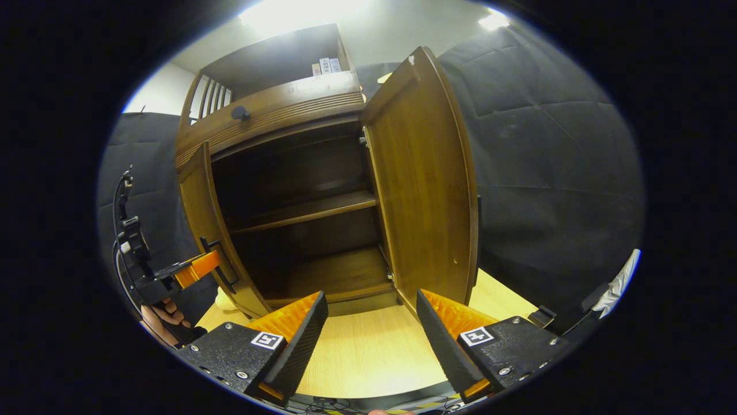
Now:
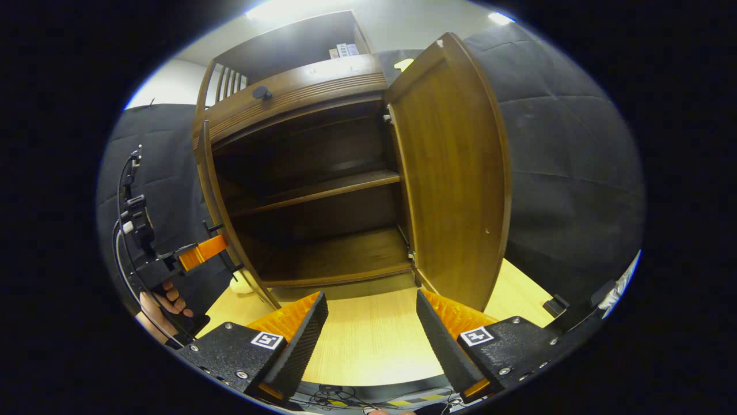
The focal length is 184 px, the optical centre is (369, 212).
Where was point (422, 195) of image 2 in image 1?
[397, 217]
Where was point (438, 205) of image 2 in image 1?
[411, 228]
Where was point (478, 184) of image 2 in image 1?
[445, 210]
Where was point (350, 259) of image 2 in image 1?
[333, 278]
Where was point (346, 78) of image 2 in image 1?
[324, 98]
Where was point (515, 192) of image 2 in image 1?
[498, 206]
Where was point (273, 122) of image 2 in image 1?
[253, 143]
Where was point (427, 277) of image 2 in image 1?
[406, 297]
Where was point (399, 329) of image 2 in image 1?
[382, 345]
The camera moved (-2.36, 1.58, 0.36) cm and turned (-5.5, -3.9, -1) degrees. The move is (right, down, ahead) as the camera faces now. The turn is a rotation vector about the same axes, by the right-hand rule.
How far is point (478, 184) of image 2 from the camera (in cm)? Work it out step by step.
In image 1: (445, 210)
Lens distortion: too large to triangulate
Depth by eye ≈ 16.3 cm
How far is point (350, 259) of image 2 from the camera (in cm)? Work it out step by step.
In image 1: (333, 278)
Lens distortion: too large to triangulate
Depth by eye ≈ 59.7 cm
